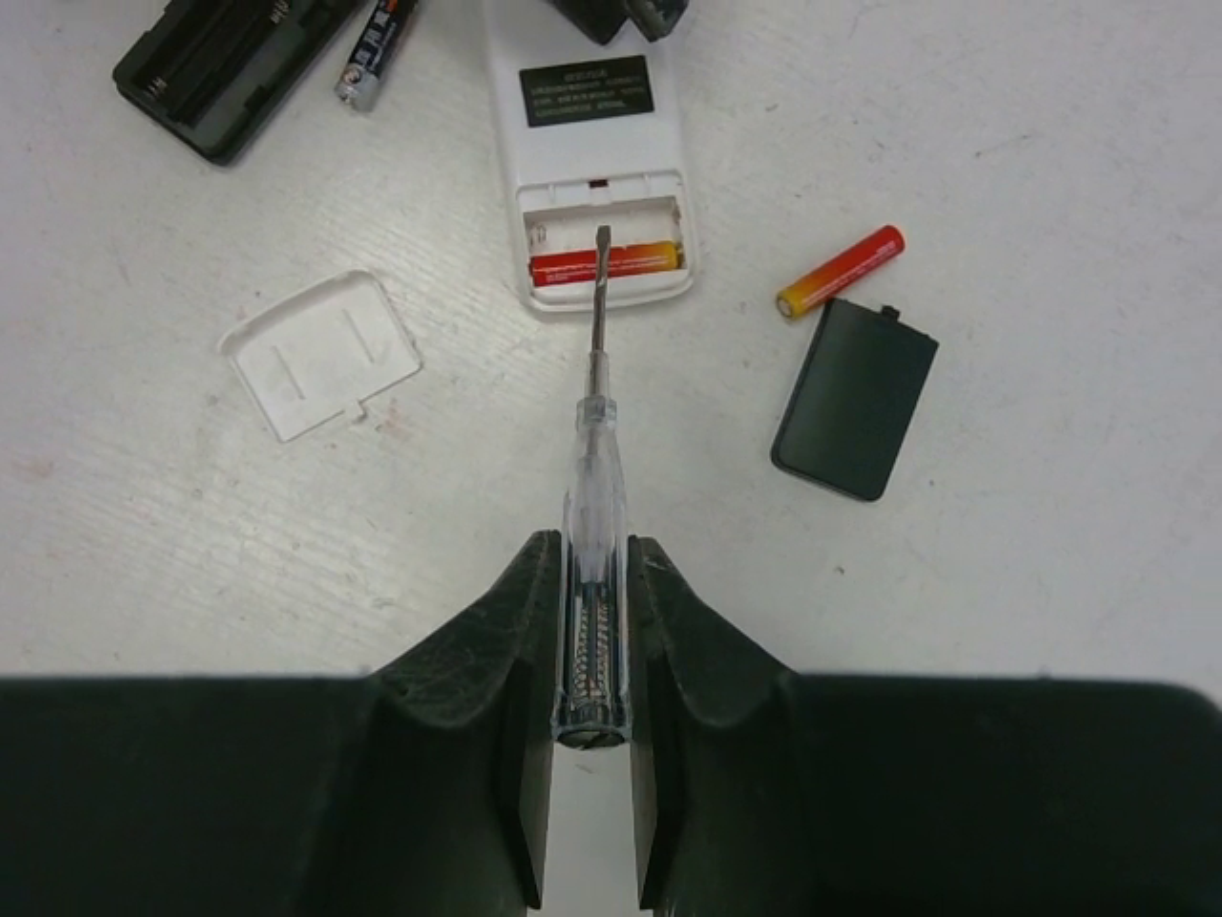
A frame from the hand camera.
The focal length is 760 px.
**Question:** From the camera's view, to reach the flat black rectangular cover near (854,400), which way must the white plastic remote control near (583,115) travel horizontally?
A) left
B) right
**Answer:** B) right

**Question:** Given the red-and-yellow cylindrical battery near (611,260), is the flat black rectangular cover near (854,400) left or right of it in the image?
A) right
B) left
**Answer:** A) right

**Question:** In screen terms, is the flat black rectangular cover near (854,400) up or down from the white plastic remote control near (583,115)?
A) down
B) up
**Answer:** A) down

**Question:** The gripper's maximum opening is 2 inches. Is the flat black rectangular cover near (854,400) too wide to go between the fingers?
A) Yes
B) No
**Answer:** B) No

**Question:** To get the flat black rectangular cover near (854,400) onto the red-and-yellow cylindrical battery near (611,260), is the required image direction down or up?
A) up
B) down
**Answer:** A) up

